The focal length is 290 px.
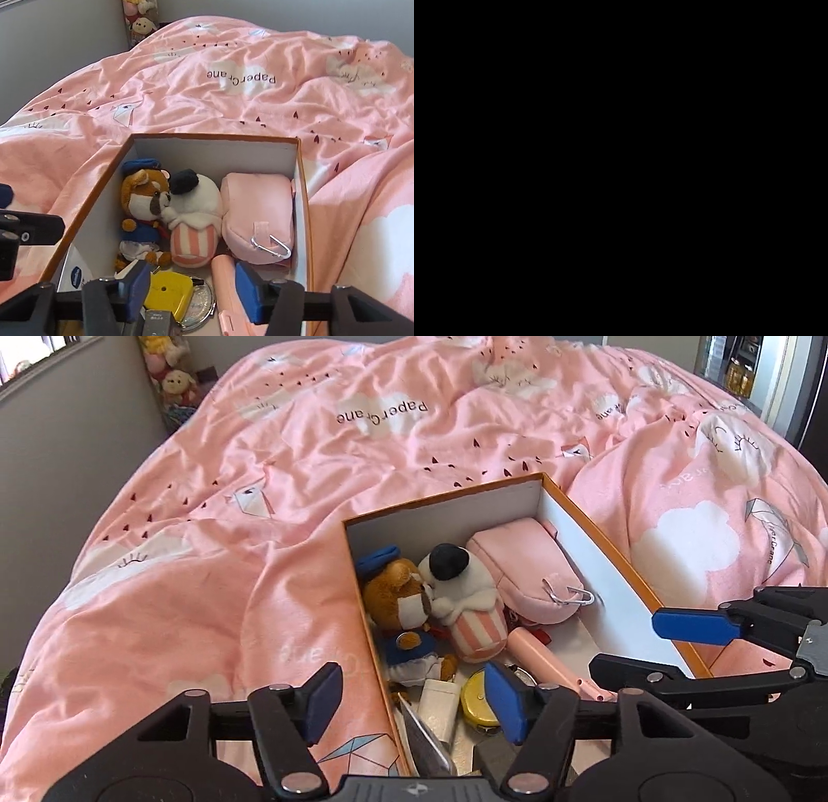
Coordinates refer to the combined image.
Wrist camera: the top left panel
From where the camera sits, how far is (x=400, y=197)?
0.914ft

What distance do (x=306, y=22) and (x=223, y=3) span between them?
0.610 metres

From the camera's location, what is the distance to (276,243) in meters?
0.290

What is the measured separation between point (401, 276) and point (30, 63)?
1.893 meters

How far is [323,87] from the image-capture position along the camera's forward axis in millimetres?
640

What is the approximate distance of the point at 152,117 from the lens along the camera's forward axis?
56.7cm

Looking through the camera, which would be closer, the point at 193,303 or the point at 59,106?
the point at 193,303

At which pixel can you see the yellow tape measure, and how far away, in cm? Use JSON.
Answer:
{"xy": [169, 292], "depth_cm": 28.1}

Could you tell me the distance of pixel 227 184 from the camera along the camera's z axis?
358 mm

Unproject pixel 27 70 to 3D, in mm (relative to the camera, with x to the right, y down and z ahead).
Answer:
(-1055, -614, 1444)

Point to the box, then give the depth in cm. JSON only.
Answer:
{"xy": [301, 185], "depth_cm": 29.2}

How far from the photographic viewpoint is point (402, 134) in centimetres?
51.4

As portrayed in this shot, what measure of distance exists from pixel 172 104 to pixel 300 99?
0.280 m

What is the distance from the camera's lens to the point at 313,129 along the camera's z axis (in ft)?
1.649

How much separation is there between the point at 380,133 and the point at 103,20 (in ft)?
6.775

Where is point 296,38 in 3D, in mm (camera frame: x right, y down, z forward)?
(265, -388, 777)

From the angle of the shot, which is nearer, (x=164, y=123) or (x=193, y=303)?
(x=193, y=303)

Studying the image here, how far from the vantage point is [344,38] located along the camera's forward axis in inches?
39.50

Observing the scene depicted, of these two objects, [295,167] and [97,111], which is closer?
[295,167]
